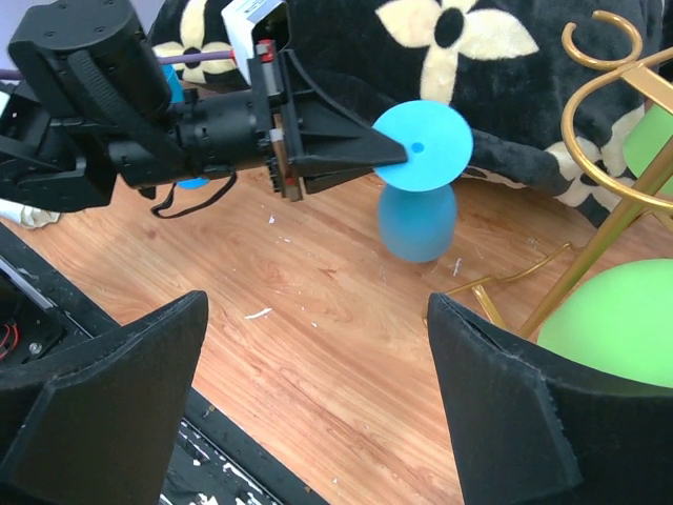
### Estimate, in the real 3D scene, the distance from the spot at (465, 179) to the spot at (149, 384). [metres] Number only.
0.53

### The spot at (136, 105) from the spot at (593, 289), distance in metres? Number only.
0.29

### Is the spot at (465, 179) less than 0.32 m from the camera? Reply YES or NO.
NO

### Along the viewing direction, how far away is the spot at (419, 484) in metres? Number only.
0.39

